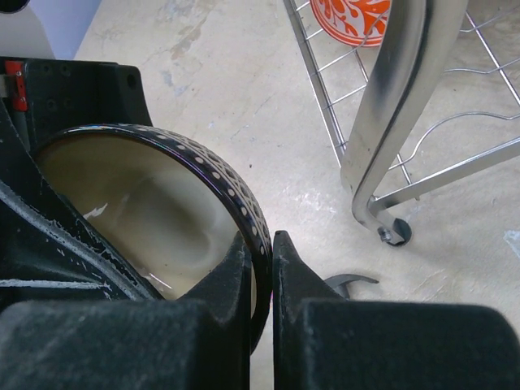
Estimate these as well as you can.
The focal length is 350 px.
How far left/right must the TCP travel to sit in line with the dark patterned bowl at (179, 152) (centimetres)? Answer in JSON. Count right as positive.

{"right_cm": -2.6}

